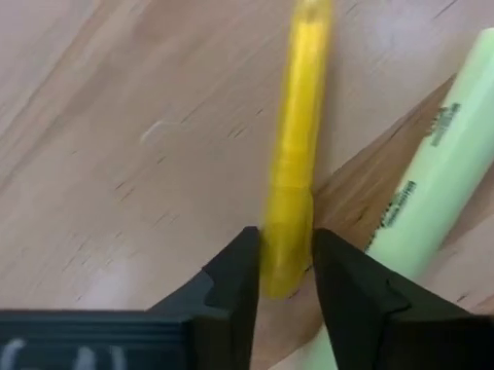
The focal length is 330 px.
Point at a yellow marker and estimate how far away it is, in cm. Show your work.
Pixel: (287, 227)
Opposite edges: (276, 146), (315, 150)
Size in pixels = sqrt((315 - 276)^2 + (150 - 146)^2) = 39 px
Physical size ≈ 1.1 cm
Distance from the camera = focal length * physical size / size in pixels = 330 * 1.1 / 39 = 9.3 cm
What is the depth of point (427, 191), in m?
0.09
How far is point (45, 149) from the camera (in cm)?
9.9
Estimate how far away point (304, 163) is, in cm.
9.2
